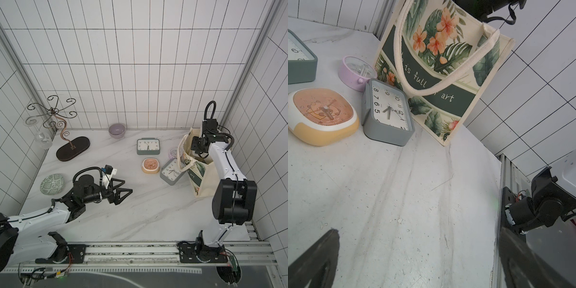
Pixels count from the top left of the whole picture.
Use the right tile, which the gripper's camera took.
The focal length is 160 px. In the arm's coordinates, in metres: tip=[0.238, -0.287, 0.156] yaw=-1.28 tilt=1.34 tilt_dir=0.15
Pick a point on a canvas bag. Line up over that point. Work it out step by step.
Canvas bag: pixel (450, 62)
Going straight down, the gripper lands at: (347, 281)
Offset right in the picture ≈ 0.061 m
Offset up in the picture ≈ 0.306 m
Picture right, in the arm's axes = (cos(yaw), sin(yaw)) = (cos(-1.28), sin(-1.28)) = (0.287, -0.958)
Picture up, in the arm's axes = (-sin(yaw), cos(yaw)) = (0.958, 0.287)
Move = offset right · picture right + offset up · picture up = 0.061 · (0.287, -0.958) + 0.306 · (0.958, 0.287) = (0.311, 0.029) m
Target = tip + move = (0.238, -0.287) + (0.311, 0.029) = (0.549, -0.258) m
Length of the move = √(0.311² + 0.029²) = 0.312 m
Lined up already (within 0.02 m)? 0.312 ≥ 0.02, so no
